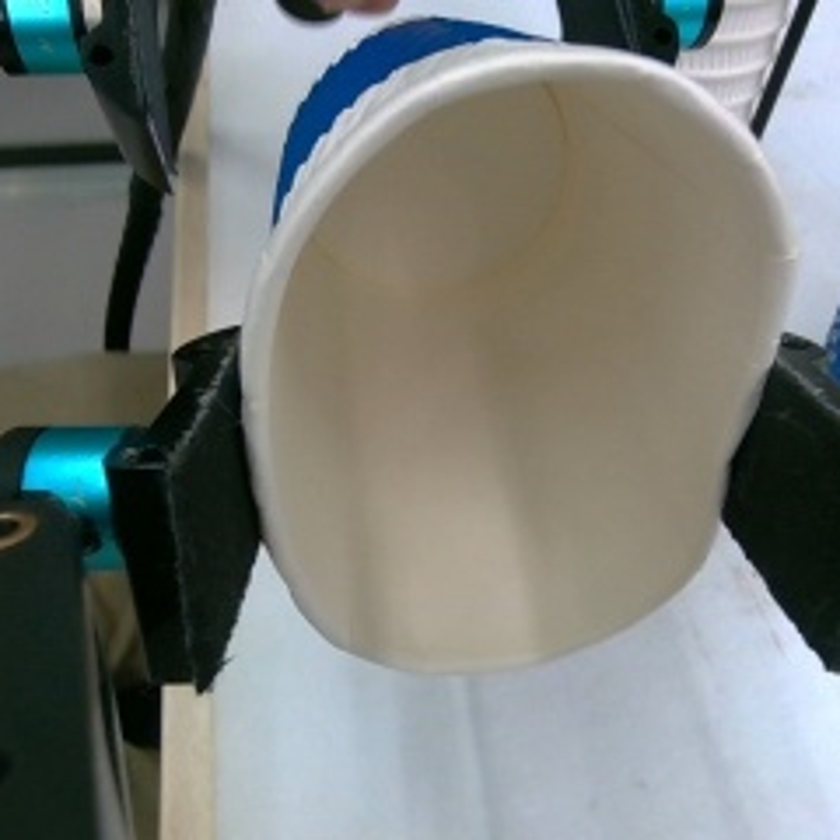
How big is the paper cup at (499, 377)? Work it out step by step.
Real size ≈ 7.6 cm
Opposite edges: (431, 671), (577, 47)
Apparent size = √((577 - 431)² + (671 - 47)²) = 641 px
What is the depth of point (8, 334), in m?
1.17
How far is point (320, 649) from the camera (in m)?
0.23
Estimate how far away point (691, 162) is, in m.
0.09
